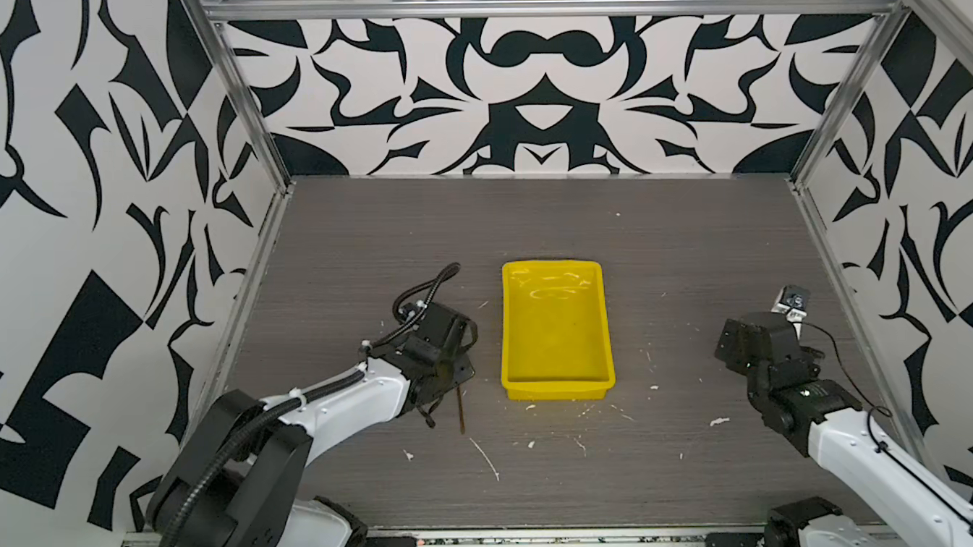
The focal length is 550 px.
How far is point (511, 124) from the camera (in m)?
1.174
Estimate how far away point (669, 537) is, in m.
0.786
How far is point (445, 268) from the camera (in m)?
0.757
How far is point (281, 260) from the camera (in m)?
1.132
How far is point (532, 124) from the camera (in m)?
1.181
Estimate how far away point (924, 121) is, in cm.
91.3
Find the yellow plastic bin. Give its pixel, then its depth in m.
(556, 341), 0.971 m
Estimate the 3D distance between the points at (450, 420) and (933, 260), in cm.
82.4
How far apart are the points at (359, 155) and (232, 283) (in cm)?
37.7
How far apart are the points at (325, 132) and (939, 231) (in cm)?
115.1
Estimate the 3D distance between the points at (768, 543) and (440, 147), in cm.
92.7
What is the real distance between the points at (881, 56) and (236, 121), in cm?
125.3
